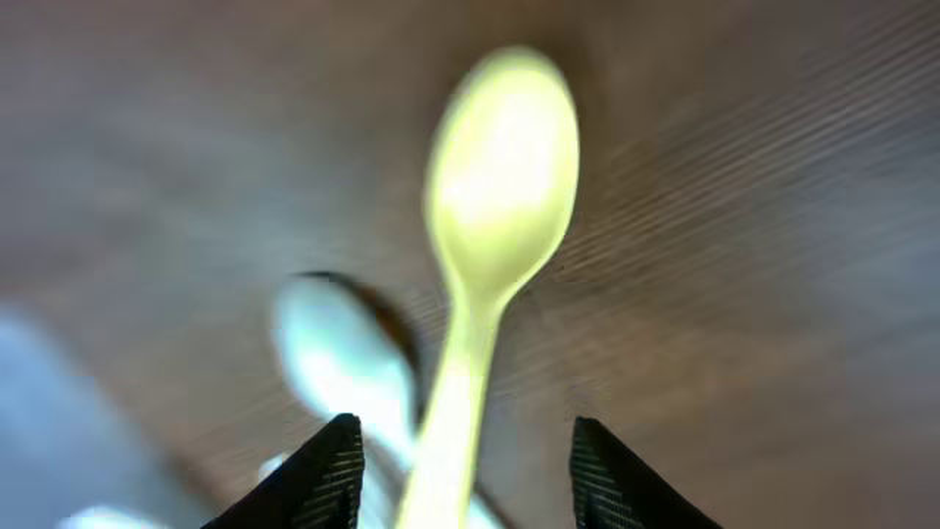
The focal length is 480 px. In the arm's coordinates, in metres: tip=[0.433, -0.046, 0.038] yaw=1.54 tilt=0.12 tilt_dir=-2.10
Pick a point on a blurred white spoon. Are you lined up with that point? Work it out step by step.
Blurred white spoon: at (337, 362)
Spot straight below the gripper: (483, 328)
Gap right in the image ≈ -0.046 m
Gap up in the image ≈ -0.014 m
Image right, in the arm's axes = (cos(yaw), sin(yaw)) = (cos(1.54), sin(1.54)) = (0.031, 1.000)
Image up, in the arm's axes = (-sin(yaw), cos(yaw)) = (-1.000, 0.031)
Move = gap right · image right + gap up · image up = -0.046 · (0.031, 1.000) + (-0.014) · (-1.000, 0.031) = (0.013, -0.046) m
Target = tip + move = (0.433, -0.046) + (0.013, -0.046) = (0.446, -0.092) m
Distance to move = √(0.013² + (-0.046)²) = 0.048 m
Lined up (within 0.02 m)? 0.048 ≥ 0.02, so no
